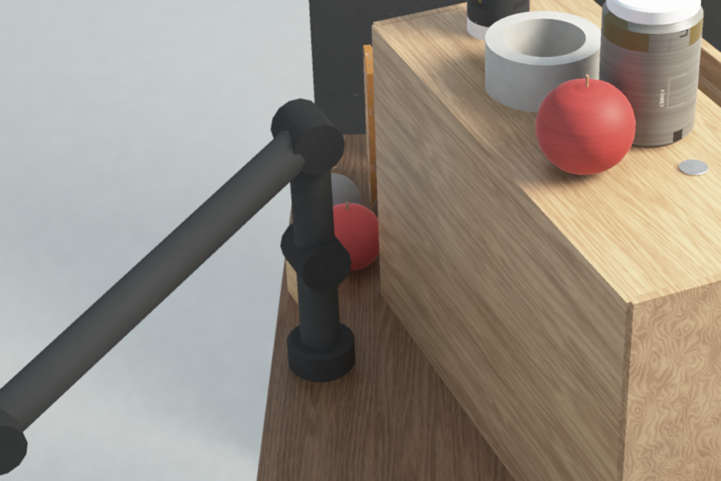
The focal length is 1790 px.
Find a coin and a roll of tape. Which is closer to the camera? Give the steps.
Coin: at (693, 167), depth ≈ 151.5 cm
Roll of tape: at (538, 39), depth ≈ 166.7 cm
Compare the depths: 151.5 < 166.7
Answer: coin
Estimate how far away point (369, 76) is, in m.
1.975
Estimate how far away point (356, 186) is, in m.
2.128
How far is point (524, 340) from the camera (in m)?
1.577
